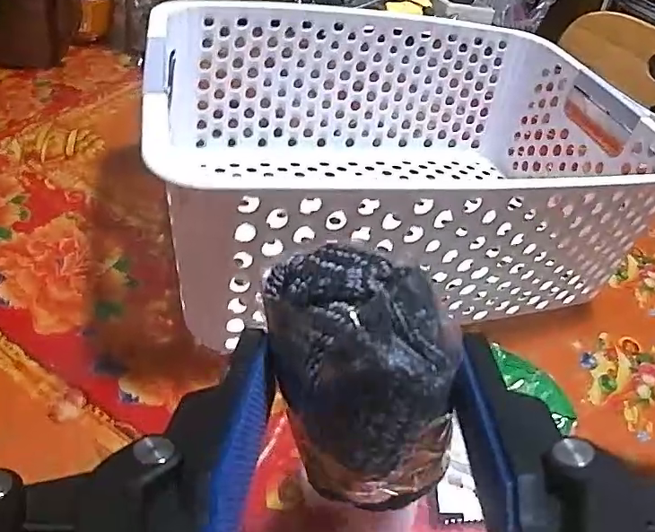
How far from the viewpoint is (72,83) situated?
0.462 metres

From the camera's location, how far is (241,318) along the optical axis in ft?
0.824

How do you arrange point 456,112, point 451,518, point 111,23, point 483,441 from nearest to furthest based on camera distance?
point 483,441
point 451,518
point 456,112
point 111,23

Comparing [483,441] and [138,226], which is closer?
[483,441]

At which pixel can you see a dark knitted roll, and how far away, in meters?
(362, 362), 0.105 meters

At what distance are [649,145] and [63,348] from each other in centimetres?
37.0

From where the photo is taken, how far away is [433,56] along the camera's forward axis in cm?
39.6

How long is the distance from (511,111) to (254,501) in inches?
14.23

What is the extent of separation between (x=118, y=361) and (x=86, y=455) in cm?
5.7

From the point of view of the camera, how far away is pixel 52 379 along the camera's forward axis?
10.00 inches

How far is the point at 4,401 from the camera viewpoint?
0.237 meters

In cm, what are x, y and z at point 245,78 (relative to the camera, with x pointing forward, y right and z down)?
(36.7, -5.9, -13.0)

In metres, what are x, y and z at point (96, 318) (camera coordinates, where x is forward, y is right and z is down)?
(0.288, -0.128, 0.031)

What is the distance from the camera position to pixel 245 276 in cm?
22.8

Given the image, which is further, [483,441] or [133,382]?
[133,382]

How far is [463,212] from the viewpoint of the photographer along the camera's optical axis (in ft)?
0.738

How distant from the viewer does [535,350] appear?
32.3cm

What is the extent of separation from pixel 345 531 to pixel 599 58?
33.52 inches
